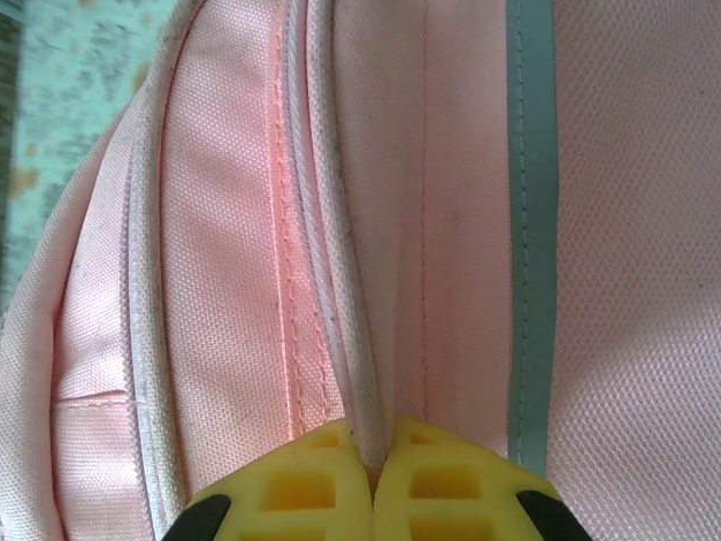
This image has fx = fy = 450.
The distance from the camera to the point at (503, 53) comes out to 9.6 centimetres.
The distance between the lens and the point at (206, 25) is 10.5 centimetres.
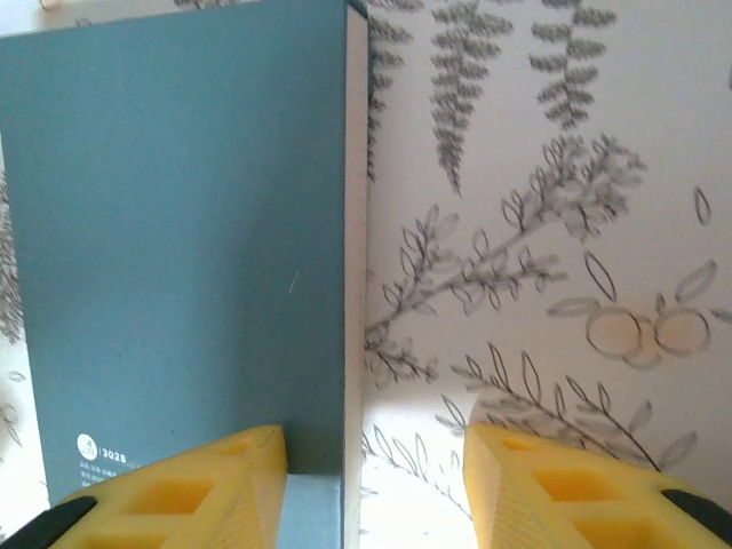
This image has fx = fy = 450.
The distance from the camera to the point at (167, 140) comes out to 9.2 centimetres.
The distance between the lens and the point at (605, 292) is 8.1 centimetres.
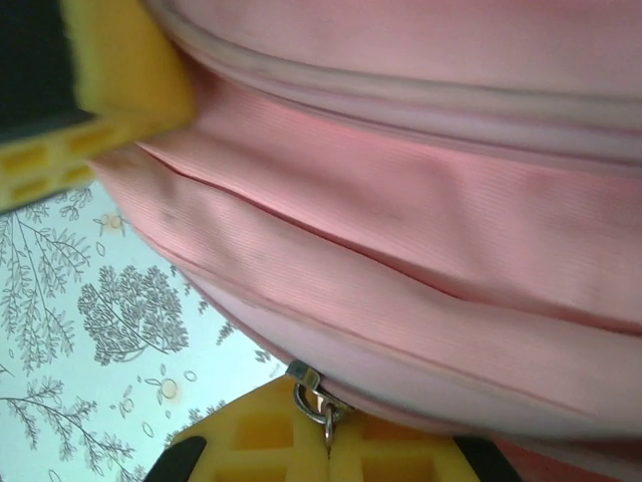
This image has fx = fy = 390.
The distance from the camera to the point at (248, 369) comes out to 17.7 centimetres.
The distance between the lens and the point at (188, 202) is 8.3 centimetres.
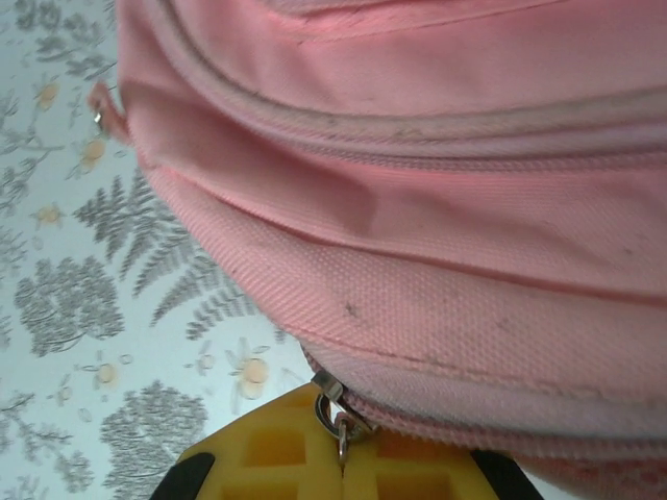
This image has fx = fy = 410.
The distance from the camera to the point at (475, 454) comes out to 6.2 centimetres.
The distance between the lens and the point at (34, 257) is 22.5 centimetres.
